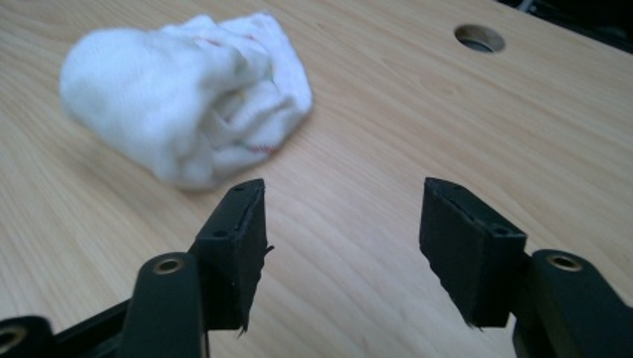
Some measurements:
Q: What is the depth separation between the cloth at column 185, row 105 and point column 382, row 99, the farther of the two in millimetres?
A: 84
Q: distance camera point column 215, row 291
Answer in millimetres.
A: 71
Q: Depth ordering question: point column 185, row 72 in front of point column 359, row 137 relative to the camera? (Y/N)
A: Y.
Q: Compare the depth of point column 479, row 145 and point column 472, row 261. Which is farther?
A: point column 479, row 145
